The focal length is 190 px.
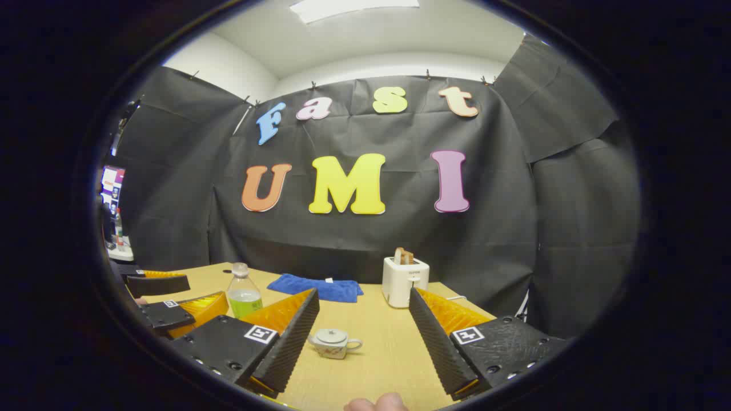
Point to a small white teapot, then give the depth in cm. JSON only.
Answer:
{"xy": [334, 342], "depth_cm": 25.5}

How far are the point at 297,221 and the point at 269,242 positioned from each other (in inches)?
8.08

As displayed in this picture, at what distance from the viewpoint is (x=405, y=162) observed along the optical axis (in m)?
0.79

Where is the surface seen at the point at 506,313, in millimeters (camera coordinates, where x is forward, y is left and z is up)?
(588, -689, -490)

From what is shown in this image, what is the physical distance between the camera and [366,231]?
31.57 inches

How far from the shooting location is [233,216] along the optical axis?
3.055 feet

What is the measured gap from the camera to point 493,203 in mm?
674

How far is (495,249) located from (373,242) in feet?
1.81

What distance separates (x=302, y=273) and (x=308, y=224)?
27.2cm

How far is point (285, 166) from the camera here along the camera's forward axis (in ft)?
3.08

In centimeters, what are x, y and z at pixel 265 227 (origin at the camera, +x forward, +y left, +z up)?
(89.0, 50.5, -2.3)

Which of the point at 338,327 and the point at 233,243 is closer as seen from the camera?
the point at 338,327

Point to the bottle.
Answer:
(245, 297)

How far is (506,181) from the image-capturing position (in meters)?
0.65

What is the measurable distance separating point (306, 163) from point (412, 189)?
0.56 metres

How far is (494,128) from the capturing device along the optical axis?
2.210ft

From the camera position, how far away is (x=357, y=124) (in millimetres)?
903

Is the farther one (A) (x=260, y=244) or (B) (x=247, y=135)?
(B) (x=247, y=135)

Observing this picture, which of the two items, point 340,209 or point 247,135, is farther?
point 247,135
